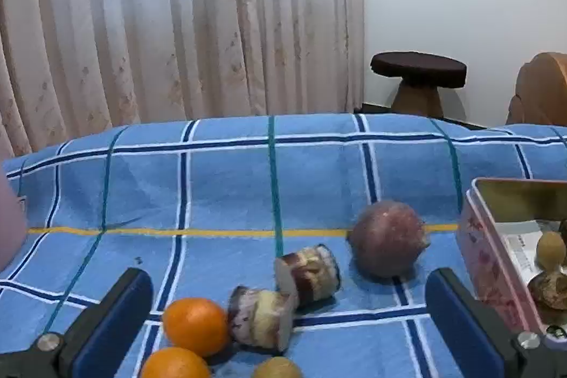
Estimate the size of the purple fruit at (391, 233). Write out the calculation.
Physical span ≈ 5.2 cm
Edge pixels: (362, 271), (411, 208)
Span in the image = √((411 - 362)² + (271 - 208)²) = 80 px
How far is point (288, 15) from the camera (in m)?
1.52
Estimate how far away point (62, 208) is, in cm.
27.6
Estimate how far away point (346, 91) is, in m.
2.24
